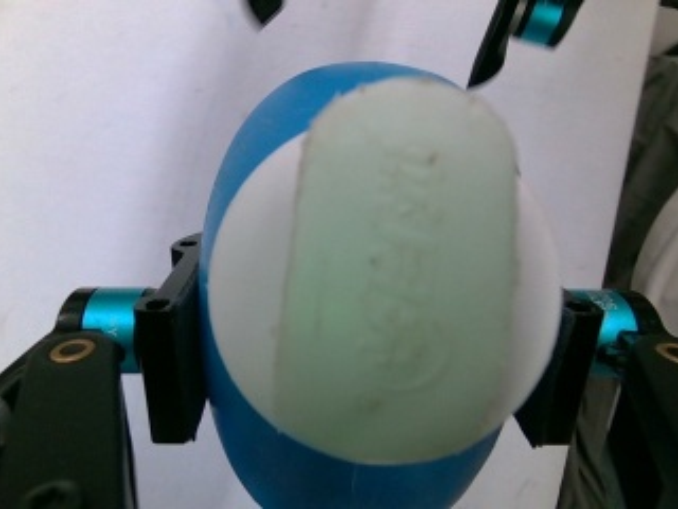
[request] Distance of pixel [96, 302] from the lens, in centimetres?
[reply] 8.2 centimetres
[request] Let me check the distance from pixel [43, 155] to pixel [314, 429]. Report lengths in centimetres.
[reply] 35.5 centimetres
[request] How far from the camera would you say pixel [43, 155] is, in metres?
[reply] 0.326 metres
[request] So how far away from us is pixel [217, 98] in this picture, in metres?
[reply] 0.334 metres
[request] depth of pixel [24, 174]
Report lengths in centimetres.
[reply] 32.5 centimetres
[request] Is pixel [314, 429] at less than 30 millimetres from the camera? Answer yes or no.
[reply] no
